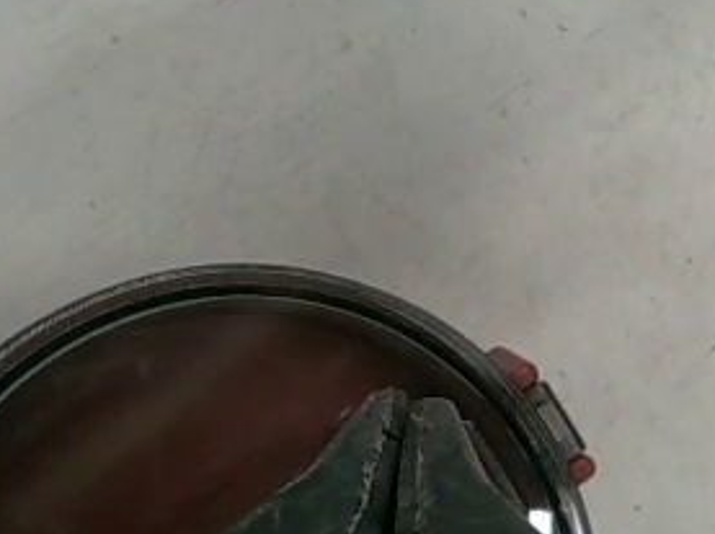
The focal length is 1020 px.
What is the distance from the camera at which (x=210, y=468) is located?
7.44 inches

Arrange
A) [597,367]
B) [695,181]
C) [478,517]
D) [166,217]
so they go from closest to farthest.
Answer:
1. [478,517]
2. [166,217]
3. [597,367]
4. [695,181]

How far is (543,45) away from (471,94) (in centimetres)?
4.3

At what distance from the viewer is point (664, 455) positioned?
385 millimetres

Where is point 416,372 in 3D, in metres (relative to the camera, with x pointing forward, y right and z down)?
(0.205, 0.012, 0.022)

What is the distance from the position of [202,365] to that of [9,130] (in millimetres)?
191

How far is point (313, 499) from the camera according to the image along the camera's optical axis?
10.1 centimetres

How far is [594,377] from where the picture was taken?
15.17 inches

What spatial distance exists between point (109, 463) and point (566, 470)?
0.089 meters

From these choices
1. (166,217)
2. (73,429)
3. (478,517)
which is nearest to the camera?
(478,517)

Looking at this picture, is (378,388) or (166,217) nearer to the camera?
(378,388)

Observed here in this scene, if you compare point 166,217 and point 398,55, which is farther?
point 398,55

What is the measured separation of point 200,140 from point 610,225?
16.5 cm

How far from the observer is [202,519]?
0.613 feet

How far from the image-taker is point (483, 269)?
38.5 cm

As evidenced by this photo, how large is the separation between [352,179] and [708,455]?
6.99 inches

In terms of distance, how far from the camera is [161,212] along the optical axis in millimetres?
357

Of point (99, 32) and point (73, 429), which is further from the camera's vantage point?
point (99, 32)

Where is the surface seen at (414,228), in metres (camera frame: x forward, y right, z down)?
(0.382, 0.022, -0.014)

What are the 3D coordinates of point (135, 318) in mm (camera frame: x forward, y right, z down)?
(192, -41, 10)

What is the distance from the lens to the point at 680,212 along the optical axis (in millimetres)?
416

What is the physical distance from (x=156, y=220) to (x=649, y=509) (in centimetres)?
21.1

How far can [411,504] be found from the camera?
100mm
